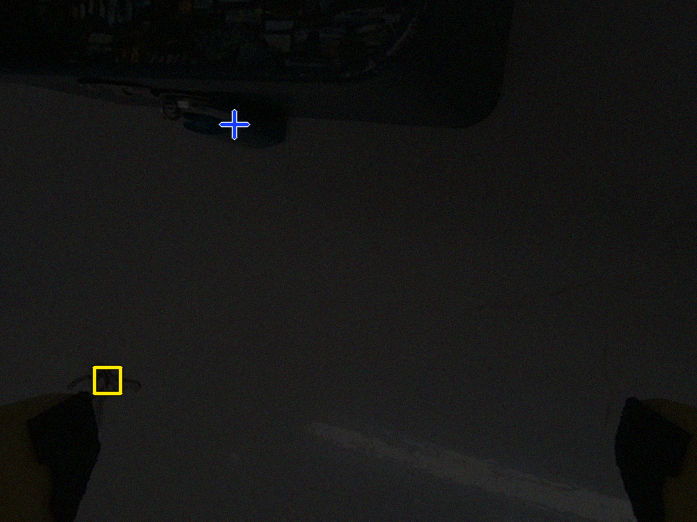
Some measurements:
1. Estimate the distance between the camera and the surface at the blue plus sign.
Depth: 6.2 inches.
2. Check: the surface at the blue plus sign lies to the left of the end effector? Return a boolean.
true
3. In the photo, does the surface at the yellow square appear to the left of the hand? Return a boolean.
true
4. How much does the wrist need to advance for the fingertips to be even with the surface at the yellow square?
I'd say 4.3 inches.
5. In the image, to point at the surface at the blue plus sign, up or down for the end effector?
Camera frame says up.
